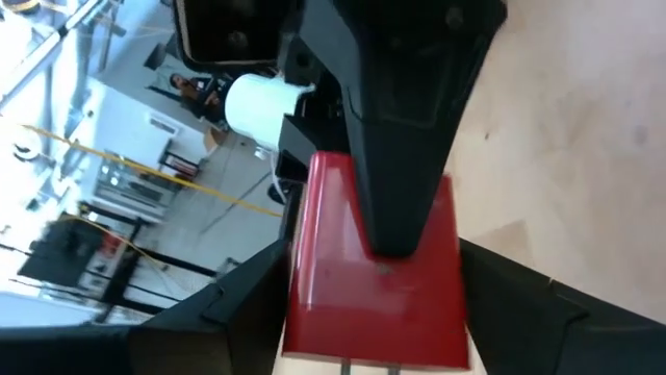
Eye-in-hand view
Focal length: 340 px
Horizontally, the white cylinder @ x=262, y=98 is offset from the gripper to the left.
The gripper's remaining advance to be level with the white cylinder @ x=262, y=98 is 36 cm.
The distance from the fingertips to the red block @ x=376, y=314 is 3 cm.
